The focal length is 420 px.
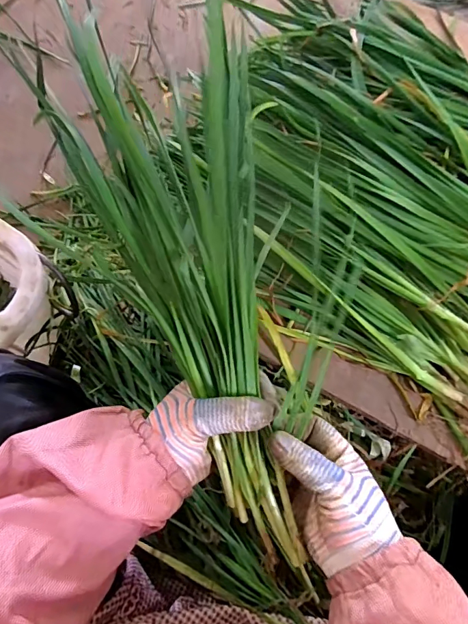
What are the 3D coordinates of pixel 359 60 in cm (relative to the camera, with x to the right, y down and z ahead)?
(13.8, -27.8, 49.0)

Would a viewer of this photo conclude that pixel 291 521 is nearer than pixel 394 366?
Yes

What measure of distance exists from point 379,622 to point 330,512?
0.065 metres

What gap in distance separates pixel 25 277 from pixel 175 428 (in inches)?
10.53

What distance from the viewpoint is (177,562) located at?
1.334 ft

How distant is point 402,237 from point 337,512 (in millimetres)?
256

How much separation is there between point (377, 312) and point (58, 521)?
0.327m

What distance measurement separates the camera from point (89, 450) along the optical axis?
296 mm

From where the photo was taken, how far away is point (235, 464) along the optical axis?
12.62 inches

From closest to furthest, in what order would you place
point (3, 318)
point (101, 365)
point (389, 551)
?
point (389, 551), point (3, 318), point (101, 365)

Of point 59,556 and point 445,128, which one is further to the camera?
point 445,128

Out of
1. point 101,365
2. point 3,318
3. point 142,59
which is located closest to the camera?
point 3,318

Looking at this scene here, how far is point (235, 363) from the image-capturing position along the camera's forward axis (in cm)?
30.4

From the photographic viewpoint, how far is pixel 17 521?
0.865ft

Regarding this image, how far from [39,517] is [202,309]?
0.592 feet

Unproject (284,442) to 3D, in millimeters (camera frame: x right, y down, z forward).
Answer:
(36, 94, 299)

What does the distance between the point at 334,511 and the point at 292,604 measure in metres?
0.162

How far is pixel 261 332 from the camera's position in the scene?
16.70 inches

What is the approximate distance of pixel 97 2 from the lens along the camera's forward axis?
3.489 feet

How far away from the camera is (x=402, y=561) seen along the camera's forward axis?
262 mm

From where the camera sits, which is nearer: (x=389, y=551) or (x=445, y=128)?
(x=389, y=551)

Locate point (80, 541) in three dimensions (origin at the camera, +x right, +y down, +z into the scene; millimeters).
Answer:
(-107, 159, 278)

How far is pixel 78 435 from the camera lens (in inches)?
12.04
